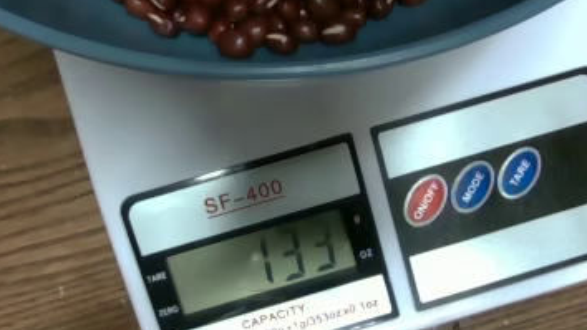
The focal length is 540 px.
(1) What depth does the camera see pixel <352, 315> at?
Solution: Close to 0.156 m.
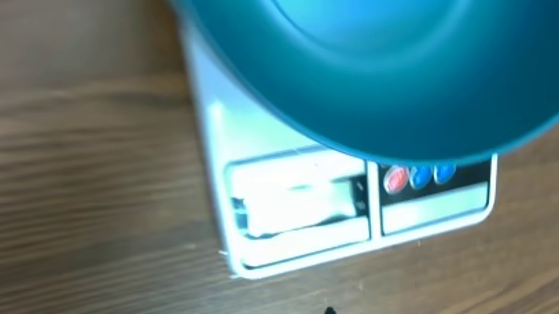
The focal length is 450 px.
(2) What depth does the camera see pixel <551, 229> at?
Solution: Close to 0.273 m.
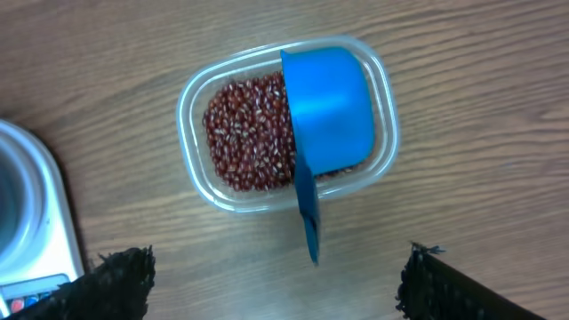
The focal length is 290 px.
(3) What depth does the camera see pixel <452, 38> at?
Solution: Close to 0.276 m.
